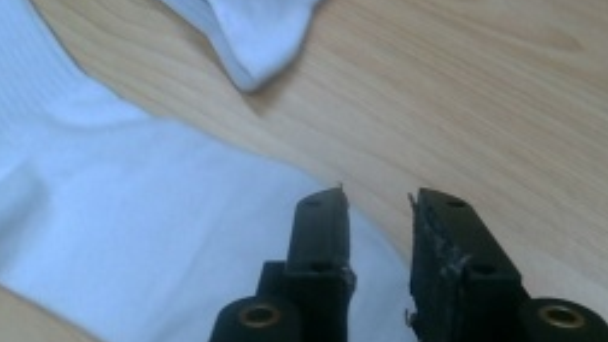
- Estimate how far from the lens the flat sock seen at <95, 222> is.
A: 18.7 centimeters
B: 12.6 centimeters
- A
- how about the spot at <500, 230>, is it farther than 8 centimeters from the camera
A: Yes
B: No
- A
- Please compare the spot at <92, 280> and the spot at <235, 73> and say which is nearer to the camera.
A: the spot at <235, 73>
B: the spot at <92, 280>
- B
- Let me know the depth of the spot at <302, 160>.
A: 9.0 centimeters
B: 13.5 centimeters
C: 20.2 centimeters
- C
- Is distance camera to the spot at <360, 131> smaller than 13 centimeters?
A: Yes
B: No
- B
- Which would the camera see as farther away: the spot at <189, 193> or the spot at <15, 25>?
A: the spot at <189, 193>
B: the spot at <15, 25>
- B
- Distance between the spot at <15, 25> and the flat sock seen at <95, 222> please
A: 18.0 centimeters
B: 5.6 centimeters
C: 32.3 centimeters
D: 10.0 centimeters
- D
